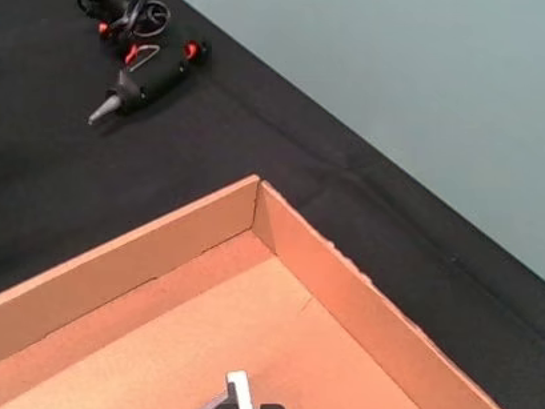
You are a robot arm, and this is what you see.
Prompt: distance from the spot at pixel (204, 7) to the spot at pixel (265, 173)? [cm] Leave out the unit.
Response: 71.4

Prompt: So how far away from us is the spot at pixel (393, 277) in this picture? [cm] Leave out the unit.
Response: 30.7

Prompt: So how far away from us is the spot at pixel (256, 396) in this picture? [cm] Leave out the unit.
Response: 24.6

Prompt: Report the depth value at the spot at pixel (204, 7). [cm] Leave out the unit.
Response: 96.7

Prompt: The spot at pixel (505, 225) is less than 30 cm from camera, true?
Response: No

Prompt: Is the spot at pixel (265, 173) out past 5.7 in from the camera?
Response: Yes

